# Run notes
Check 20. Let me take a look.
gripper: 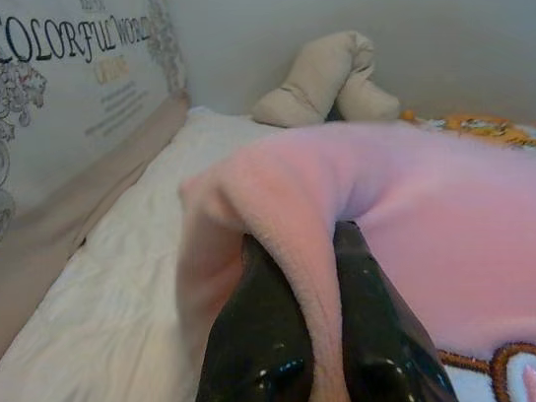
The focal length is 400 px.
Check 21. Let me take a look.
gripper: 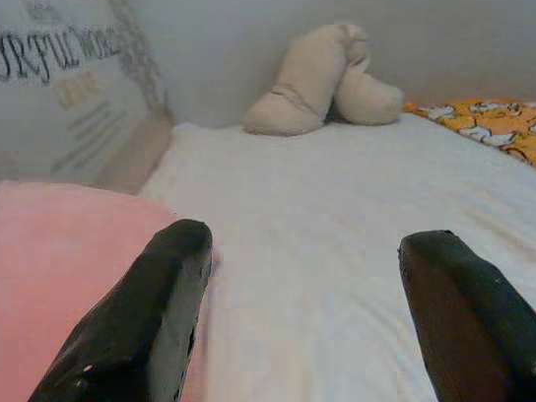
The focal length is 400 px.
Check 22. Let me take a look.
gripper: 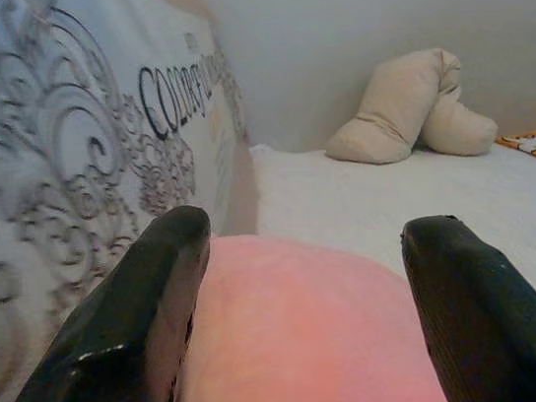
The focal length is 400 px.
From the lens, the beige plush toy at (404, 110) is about one hundred sixteen centimetres away.
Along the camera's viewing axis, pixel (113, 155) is twenty-three centimetres out.
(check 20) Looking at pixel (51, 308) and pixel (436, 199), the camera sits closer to pixel (436, 199).
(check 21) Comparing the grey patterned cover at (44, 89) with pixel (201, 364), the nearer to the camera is pixel (201, 364).
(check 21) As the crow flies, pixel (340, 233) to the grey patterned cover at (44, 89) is forty-nine centimetres.
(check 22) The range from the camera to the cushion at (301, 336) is twenty-five centimetres.
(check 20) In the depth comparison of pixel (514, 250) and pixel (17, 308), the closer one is pixel (514, 250).
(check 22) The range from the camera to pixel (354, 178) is one hundred two centimetres.
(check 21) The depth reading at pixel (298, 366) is thirty-eight centimetres.
